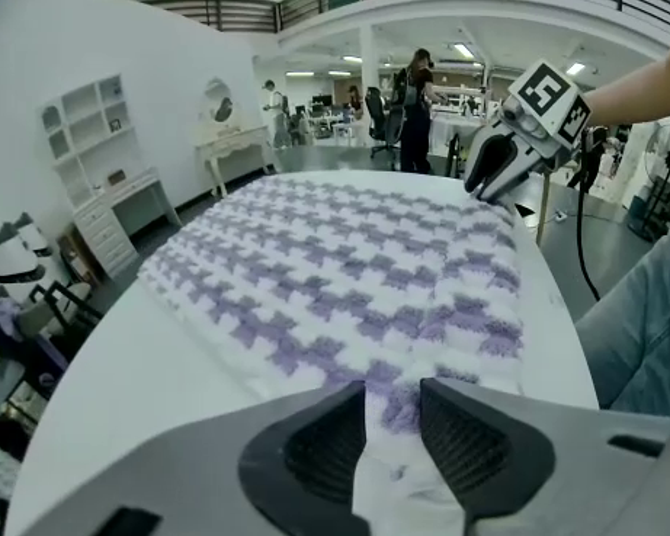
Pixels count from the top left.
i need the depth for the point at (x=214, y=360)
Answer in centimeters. around 18.5 centimeters
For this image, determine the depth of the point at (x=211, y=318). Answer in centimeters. around 22.0 centimeters
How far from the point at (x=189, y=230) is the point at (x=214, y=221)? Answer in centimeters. around 5.2 centimeters
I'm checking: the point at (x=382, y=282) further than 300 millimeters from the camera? no
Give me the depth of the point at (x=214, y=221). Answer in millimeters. around 402 millimeters
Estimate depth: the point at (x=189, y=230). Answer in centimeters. around 39.9 centimeters
